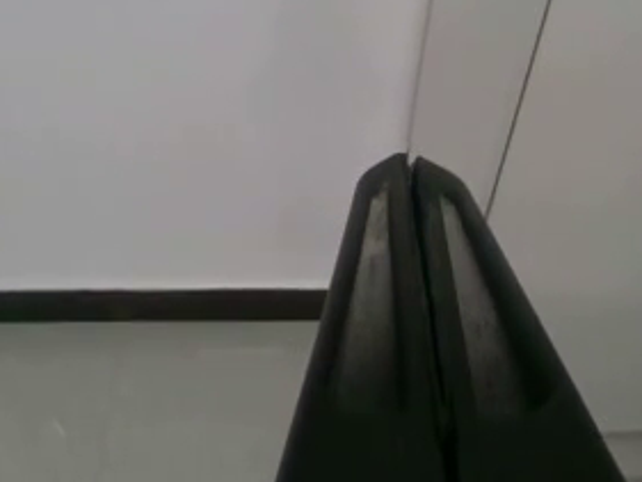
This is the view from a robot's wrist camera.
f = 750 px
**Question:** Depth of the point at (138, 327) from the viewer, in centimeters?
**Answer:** 122.6 cm

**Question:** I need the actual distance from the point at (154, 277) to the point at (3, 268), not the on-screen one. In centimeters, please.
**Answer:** 21.9 cm

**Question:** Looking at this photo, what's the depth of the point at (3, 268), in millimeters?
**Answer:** 1130 mm

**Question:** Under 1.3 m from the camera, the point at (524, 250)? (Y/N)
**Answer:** Y

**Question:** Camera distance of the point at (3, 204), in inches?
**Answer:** 40.6 in

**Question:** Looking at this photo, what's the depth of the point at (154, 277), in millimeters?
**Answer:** 1162 mm

